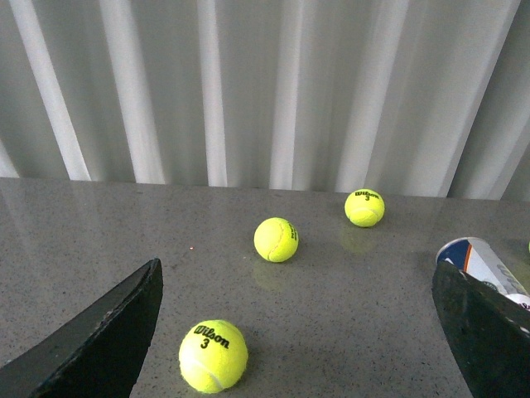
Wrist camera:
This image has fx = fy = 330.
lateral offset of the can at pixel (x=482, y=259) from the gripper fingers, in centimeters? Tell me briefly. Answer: 24.3 centimetres right or so.
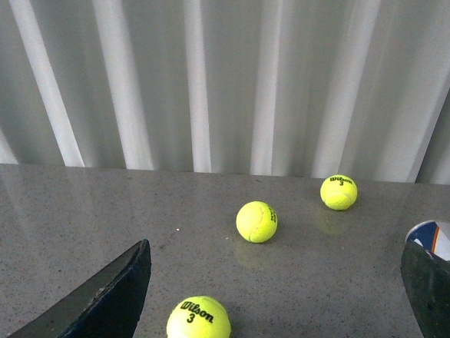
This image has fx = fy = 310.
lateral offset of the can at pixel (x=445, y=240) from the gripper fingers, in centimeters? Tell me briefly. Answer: 23.6 centimetres right or so.
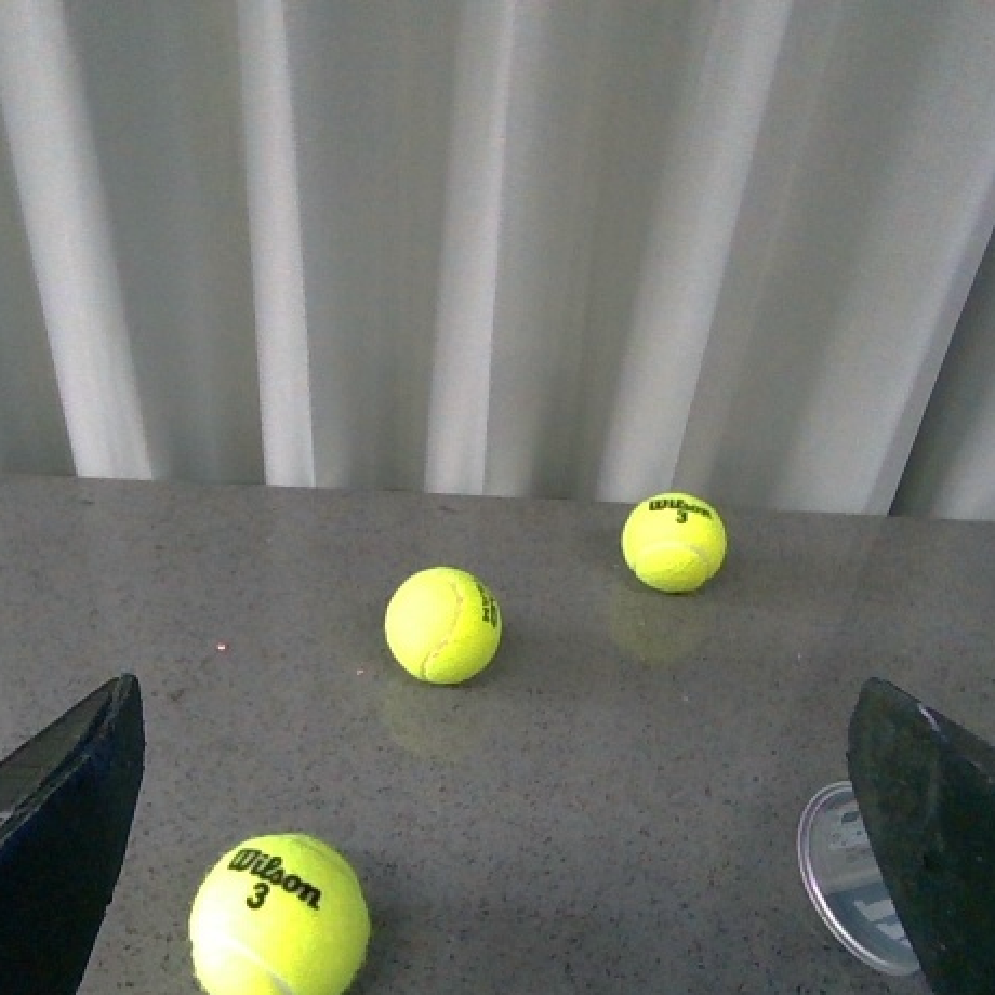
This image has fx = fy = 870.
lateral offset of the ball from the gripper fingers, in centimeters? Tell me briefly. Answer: 5.6 centimetres left or so.
